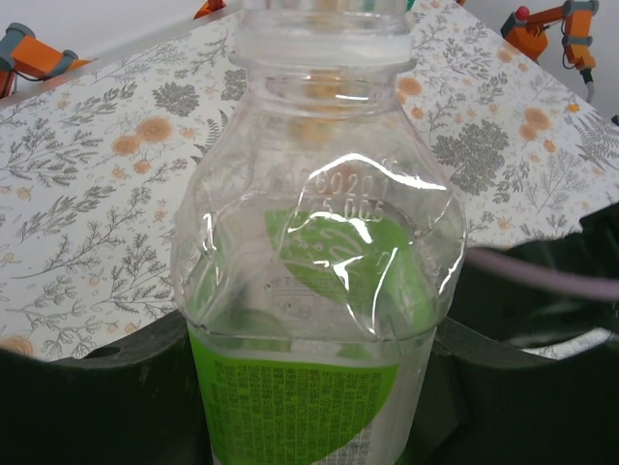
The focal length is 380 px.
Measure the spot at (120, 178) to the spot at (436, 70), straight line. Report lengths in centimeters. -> ~51.5 centimeters
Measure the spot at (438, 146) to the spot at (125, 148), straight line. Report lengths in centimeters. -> ~42.7 centimeters
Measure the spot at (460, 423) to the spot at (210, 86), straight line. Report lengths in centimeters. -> ~54.4 centimeters
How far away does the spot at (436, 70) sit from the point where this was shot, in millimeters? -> ~625 millimeters
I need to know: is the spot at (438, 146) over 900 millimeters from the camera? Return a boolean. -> false
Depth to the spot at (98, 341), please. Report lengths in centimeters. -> ~36.9 centimeters
